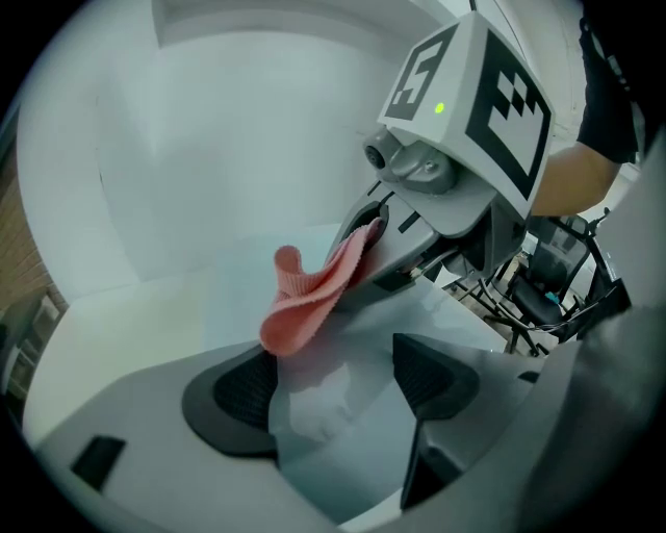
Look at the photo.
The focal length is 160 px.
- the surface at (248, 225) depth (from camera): 41.9 cm
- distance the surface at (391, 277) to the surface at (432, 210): 4.8 cm
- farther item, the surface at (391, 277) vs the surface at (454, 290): the surface at (454, 290)
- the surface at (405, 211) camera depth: 9.6 cm
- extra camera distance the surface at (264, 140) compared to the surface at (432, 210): 24.2 cm
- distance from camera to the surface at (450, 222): 6.8 cm
